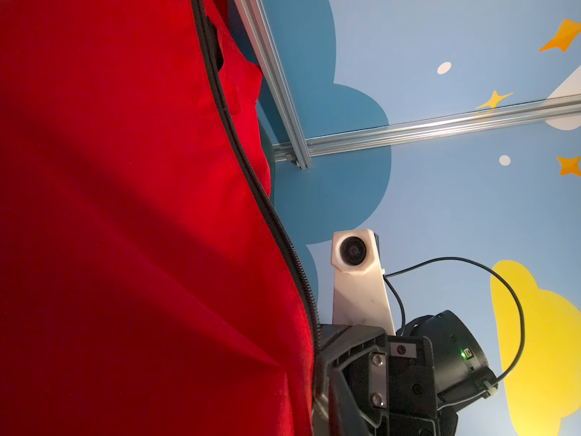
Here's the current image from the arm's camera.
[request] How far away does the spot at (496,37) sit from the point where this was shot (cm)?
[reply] approximately 42.2 centimetres
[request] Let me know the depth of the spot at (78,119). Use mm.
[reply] approximately 124 millimetres
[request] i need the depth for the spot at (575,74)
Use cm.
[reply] approximately 47.1 centimetres
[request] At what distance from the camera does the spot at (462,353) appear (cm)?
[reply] approximately 18.9 centimetres
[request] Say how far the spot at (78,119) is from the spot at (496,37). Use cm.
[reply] approximately 59.7 centimetres
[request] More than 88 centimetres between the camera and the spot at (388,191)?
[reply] no
